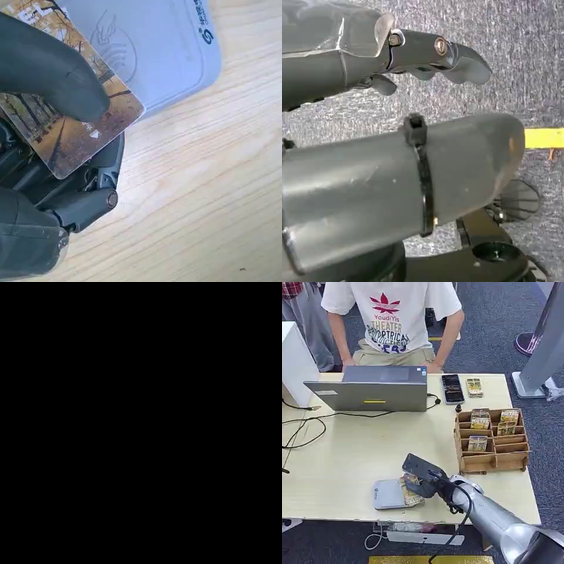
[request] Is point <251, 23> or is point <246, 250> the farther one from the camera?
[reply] point <246, 250>
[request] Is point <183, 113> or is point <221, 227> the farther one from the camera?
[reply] point <221, 227>
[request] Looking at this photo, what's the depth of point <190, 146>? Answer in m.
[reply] about 0.205 m
